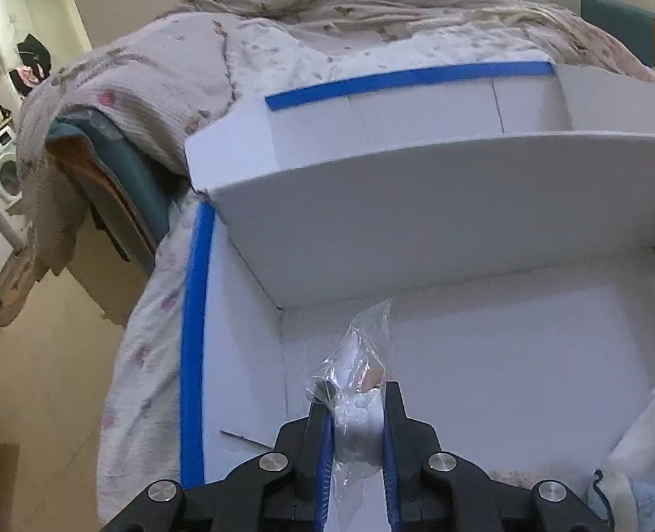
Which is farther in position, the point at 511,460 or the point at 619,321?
the point at 619,321

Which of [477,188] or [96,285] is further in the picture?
[96,285]

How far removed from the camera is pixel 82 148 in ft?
1.16

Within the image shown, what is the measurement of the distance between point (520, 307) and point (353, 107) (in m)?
0.26

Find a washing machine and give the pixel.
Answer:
[3,171]

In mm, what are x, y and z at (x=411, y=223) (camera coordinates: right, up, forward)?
(47, 24, 199)

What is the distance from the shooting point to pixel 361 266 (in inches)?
9.04

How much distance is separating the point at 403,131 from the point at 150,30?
80.0 cm

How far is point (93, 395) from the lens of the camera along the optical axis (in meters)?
0.90

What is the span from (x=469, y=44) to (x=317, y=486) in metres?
0.95

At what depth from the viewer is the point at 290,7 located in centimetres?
112.8

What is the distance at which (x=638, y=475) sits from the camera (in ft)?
0.32

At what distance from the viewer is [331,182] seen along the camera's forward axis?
0.571ft

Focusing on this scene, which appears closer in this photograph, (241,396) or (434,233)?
(241,396)

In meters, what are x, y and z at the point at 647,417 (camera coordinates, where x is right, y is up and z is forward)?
(0.142, -0.064, 0.105)

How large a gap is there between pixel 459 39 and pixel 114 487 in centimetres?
105.7

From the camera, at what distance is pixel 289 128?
0.37 m

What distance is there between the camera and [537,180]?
174 mm
